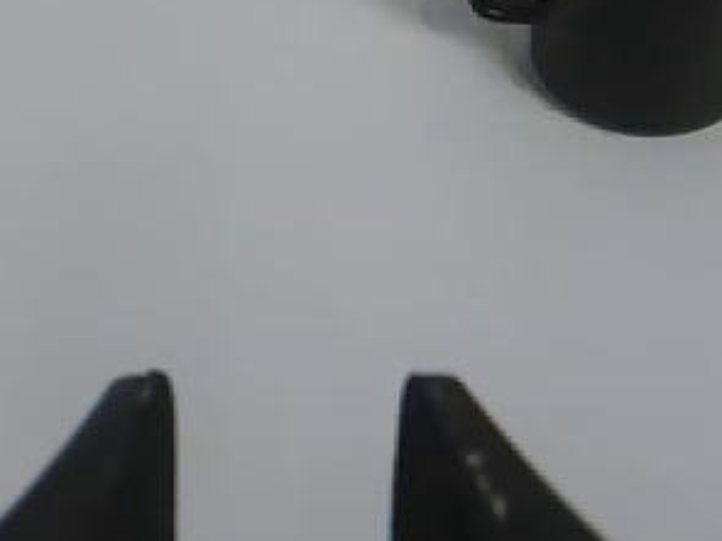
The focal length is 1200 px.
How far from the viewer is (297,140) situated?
478 millimetres

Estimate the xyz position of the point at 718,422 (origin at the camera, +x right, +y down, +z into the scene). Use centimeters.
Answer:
(11.3, 4.7, 40.7)

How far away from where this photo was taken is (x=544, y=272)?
0.441 meters

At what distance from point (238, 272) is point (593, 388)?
0.128 meters

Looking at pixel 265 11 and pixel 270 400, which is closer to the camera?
pixel 270 400

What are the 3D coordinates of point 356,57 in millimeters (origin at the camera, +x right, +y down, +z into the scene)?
(-2, -90, 507)

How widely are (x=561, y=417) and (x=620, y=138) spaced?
0.130 meters

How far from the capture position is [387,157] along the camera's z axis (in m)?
0.473

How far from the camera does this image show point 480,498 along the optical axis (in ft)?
0.312

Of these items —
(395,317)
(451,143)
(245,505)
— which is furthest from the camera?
(451,143)

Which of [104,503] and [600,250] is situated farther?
[600,250]

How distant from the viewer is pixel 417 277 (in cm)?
43.8

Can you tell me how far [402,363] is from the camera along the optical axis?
0.418 meters

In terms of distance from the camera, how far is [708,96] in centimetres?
47.5

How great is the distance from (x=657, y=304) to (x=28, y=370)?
21.9cm

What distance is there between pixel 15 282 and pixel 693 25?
0.266 meters

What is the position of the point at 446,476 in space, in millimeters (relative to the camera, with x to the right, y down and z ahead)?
(7, 16, 98)

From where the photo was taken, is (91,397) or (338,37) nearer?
(91,397)

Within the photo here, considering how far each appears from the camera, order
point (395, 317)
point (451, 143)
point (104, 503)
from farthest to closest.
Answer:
point (451, 143) > point (395, 317) > point (104, 503)

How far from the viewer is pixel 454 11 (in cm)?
52.5

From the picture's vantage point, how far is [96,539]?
0.086m

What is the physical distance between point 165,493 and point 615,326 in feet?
1.102

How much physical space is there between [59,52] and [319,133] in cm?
12.3
